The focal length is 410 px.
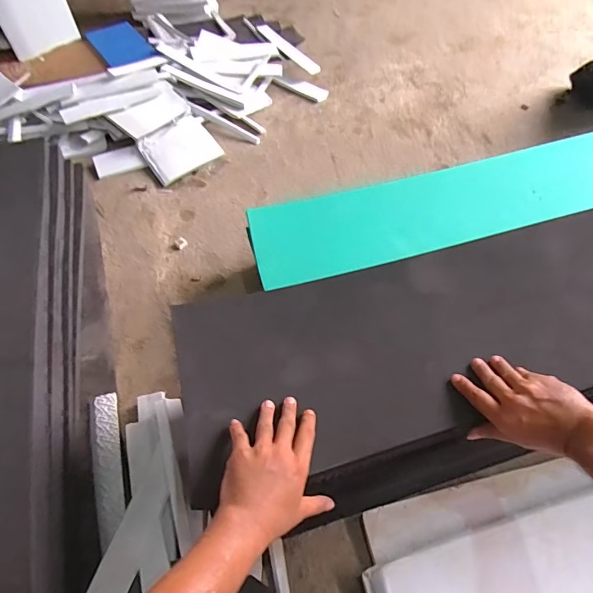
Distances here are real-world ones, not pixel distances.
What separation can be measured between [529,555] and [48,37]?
1644 mm

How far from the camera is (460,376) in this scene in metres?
0.549

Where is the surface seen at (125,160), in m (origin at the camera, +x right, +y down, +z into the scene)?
(-0.454, -0.362, 1.091)

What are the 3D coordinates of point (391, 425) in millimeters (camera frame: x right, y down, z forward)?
(123, 166, 530)

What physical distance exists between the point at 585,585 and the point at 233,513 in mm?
531

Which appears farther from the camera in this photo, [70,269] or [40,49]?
[40,49]

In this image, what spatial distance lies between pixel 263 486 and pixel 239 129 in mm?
1009

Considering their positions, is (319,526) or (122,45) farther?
(122,45)

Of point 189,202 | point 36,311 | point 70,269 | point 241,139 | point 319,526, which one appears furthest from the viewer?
point 241,139

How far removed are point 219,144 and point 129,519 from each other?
3.016ft

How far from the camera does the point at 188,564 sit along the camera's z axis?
1.183ft

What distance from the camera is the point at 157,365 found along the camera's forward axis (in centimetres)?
82.9

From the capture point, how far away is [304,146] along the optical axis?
1146mm

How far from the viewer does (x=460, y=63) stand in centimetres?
130.5

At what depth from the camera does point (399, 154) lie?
1120 millimetres

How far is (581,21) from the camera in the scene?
4.612ft

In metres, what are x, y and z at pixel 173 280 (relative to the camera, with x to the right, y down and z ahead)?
(-0.279, -0.035, 0.931)

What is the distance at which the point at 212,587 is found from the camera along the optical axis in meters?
0.353

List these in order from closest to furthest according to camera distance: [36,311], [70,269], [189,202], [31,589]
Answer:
[31,589], [36,311], [70,269], [189,202]

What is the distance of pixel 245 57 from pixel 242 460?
3.948 feet

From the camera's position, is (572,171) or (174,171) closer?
(572,171)

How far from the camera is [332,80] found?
4.218ft

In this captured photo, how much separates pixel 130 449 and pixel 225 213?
58.4cm
